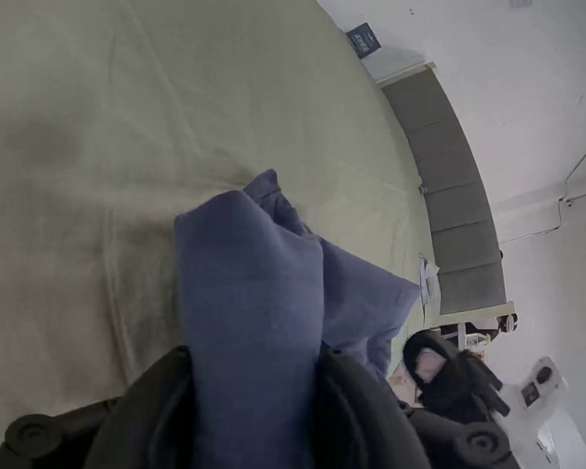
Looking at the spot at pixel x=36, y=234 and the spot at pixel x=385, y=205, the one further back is the spot at pixel x=385, y=205.
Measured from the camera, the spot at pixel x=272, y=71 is twenty-two centimetres away.
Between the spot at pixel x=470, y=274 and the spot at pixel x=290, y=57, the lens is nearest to the spot at pixel x=290, y=57.
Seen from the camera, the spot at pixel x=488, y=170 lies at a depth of one hundred eighty centimetres.
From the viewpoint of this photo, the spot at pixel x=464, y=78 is one hundred sixteen centimetres away.
